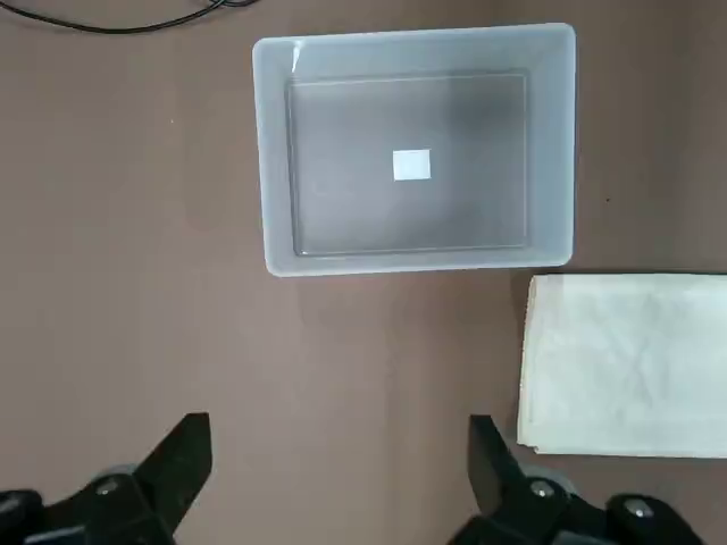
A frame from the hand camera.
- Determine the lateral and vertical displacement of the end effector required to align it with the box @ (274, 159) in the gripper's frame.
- It's 10.0 centimeters to the left and 14.0 centimeters up in the gripper's frame.
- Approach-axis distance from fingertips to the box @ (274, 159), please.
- 35.5 centimeters ahead.
